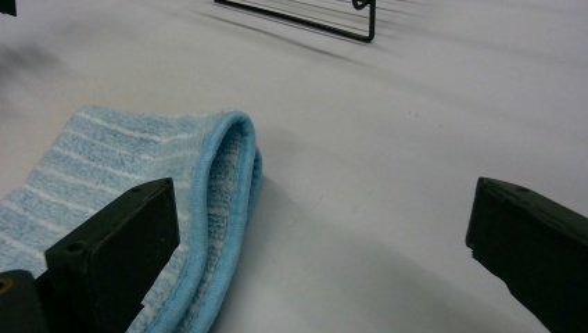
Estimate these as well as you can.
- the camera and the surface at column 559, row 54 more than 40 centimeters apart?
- No.
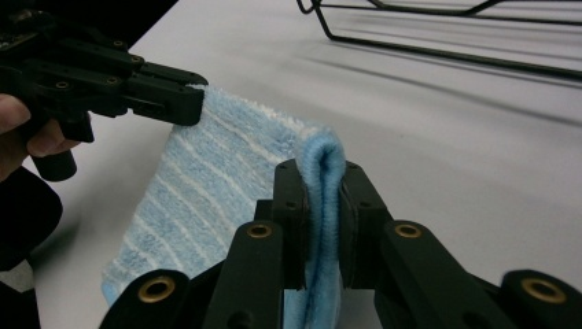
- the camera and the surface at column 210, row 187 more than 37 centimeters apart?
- No.
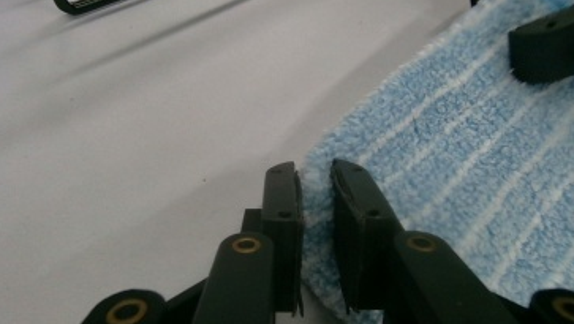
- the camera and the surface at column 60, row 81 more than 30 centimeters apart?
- No.
